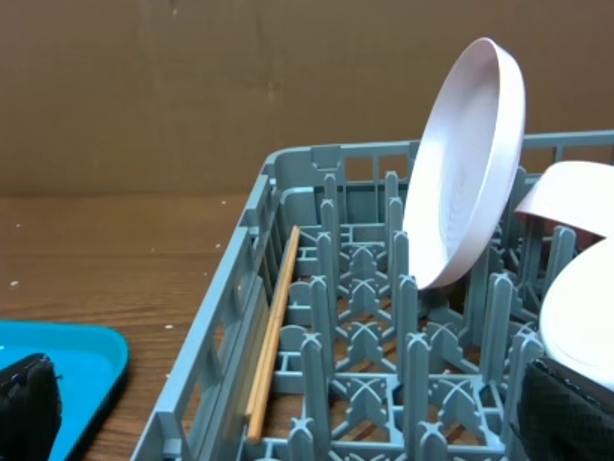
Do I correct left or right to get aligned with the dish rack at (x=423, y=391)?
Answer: right
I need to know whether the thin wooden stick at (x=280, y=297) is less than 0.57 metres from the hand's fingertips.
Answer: yes
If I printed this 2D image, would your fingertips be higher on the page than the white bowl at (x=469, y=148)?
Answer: no
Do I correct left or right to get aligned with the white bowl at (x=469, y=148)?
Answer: right
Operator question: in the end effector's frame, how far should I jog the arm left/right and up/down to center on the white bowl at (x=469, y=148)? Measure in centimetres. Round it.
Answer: right 14, down 5
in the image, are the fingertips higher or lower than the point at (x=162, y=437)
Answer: higher
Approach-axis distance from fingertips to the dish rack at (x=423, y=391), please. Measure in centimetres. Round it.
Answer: 11
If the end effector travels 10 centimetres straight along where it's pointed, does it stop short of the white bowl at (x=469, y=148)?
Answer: yes
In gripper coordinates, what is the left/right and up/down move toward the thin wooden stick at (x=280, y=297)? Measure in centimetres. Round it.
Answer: left 1, down 16
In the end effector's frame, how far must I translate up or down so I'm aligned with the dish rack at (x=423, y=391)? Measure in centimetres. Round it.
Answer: down 12
